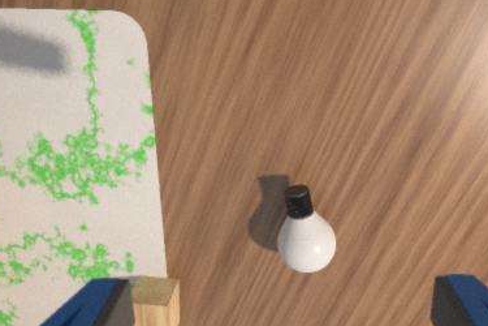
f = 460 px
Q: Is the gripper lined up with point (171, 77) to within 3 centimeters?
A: No.
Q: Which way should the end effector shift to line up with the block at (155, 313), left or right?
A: Left.
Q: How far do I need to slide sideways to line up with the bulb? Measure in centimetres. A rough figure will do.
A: 1 centimeter right.
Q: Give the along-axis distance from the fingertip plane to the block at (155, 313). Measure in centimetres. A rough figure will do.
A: ~12 centimeters.
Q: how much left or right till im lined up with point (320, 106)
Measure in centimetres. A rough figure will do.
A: 2 centimeters right.
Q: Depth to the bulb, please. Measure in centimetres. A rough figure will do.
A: ~20 centimeters.
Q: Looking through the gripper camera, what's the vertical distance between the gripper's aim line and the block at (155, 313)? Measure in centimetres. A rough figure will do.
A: 10 centimeters down.
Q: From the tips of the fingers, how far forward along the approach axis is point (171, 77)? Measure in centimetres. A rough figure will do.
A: ~13 centimeters.
